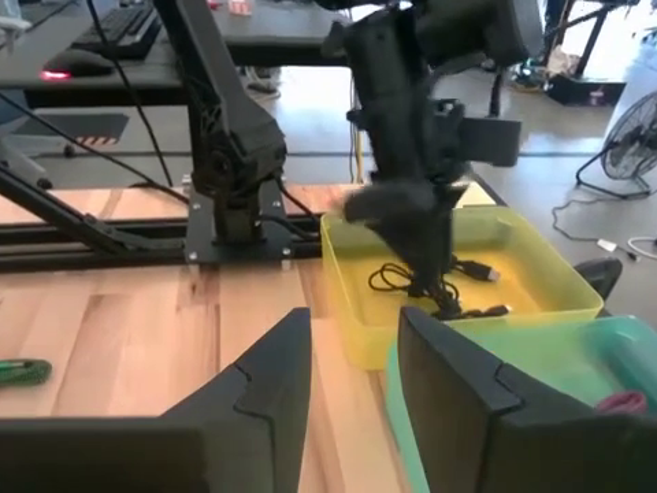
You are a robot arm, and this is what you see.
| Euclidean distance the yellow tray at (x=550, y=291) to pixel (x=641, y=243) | 2.2 meters |
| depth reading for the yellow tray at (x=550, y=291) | 0.5 meters |
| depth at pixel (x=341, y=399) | 0.4 meters |
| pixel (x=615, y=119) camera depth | 3.6 meters |
